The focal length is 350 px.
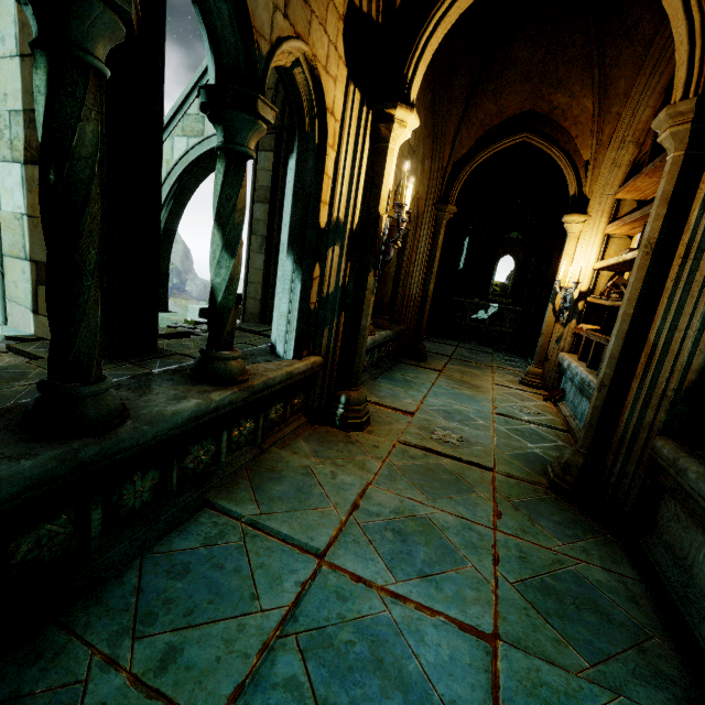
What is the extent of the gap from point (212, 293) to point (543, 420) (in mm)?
4770

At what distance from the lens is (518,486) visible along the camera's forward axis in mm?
3283

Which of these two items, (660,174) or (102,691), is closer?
(102,691)

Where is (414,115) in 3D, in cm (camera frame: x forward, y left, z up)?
(328, -58, 221)

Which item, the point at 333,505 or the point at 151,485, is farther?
the point at 333,505

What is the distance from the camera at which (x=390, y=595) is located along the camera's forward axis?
1976 millimetres

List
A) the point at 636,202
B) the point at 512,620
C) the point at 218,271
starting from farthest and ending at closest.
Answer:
1. the point at 636,202
2. the point at 218,271
3. the point at 512,620

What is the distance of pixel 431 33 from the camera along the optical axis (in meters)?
3.13

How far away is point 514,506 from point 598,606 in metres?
0.90

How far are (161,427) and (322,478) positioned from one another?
54.8 inches

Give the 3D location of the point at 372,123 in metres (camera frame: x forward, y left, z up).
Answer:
(3.34, -0.19, 2.17)

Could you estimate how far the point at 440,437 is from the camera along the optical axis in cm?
396

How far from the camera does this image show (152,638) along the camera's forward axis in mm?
1565

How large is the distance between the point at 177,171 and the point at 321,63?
317 inches

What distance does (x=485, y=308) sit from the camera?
19719 millimetres

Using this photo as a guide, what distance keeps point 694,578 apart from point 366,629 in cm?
208

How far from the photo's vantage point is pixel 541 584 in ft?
7.18

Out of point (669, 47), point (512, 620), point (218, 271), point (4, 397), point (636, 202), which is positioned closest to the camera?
point (512, 620)

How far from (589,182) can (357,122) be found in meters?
5.04

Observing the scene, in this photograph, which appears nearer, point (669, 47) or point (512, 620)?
point (512, 620)

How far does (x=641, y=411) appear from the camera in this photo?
110 inches

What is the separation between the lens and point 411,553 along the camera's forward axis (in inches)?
89.7

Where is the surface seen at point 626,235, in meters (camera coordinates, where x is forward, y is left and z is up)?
(5.81, -4.51, 1.93)
